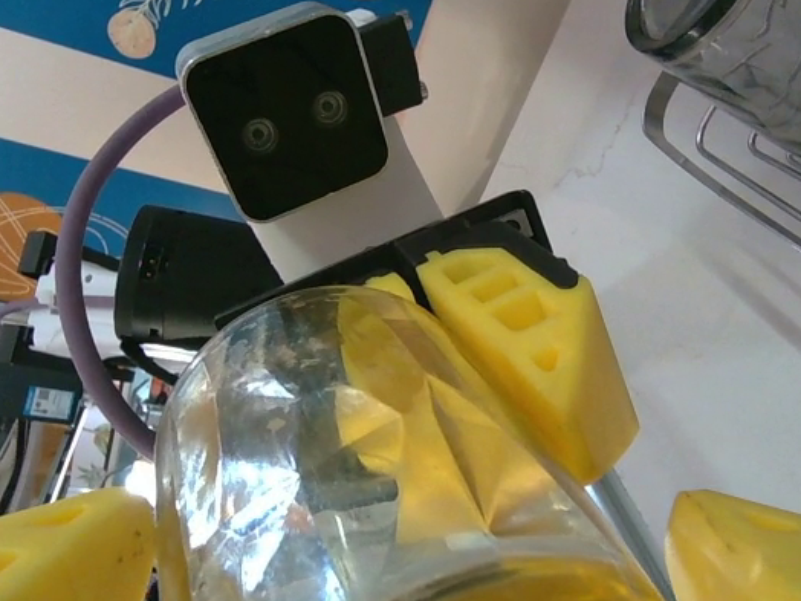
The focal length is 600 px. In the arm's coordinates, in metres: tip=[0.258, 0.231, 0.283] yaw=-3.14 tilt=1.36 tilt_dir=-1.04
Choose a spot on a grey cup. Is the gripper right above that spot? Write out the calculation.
Grey cup: pixel (774, 11)
Where the gripper would land: (412, 516)
Offset right in the picture ≈ 0.023 m
Offset up in the picture ≈ 0.179 m
Picture right, in the arm's axes = (cos(yaw), sin(yaw)) = (cos(-3.14), sin(-3.14)) = (-1.000, -0.002)
Picture up, in the arm's axes = (-sin(yaw), cos(yaw)) = (0.002, -1.000)
Move = offset right × picture right + offset up × picture up = 0.023 × (-1.000, -0.002) + 0.179 × (0.002, -1.000) = (-0.023, -0.179) m
New position = tip + move = (0.258, 0.231) + (-0.023, -0.179) = (0.235, 0.052) m
Distance to move = √((-0.023)² + (-0.179)²) = 0.180 m
Lined up (within 0.02 m)? 0.180 ≥ 0.02, so no
